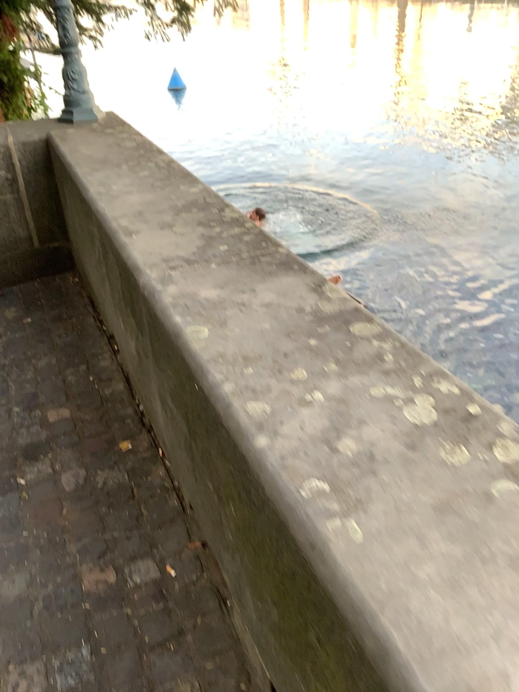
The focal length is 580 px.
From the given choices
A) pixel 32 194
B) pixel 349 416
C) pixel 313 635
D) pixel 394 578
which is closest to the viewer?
pixel 394 578

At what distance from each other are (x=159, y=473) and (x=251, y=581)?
819mm

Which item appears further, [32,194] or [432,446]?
[32,194]

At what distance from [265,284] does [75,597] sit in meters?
0.98

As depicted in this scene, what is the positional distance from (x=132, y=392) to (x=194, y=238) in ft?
2.79

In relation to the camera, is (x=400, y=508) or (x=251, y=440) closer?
(x=400, y=508)

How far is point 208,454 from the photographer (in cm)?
122

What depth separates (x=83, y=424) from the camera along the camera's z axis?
2182 millimetres

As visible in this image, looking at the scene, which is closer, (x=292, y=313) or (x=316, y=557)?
(x=316, y=557)

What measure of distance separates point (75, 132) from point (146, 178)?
99 cm

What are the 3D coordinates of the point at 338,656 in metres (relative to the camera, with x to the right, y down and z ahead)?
(0.11, 0.43, 0.79)

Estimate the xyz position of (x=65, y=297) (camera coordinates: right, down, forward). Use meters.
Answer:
(-1.07, -0.25, 3.15)

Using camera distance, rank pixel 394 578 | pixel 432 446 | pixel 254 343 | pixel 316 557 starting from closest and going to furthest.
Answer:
pixel 394 578
pixel 316 557
pixel 432 446
pixel 254 343

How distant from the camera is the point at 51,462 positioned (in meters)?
2.01

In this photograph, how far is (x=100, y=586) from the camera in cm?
158

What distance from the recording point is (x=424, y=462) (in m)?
0.92

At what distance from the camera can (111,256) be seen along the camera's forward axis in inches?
76.6

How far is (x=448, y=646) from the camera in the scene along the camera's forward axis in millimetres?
663

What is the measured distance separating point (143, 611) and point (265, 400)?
80 cm

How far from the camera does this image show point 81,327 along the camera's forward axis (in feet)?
9.36

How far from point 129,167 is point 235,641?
182 cm

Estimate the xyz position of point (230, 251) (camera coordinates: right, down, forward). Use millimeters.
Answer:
(-87, -262, 1639)

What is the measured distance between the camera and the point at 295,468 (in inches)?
36.1
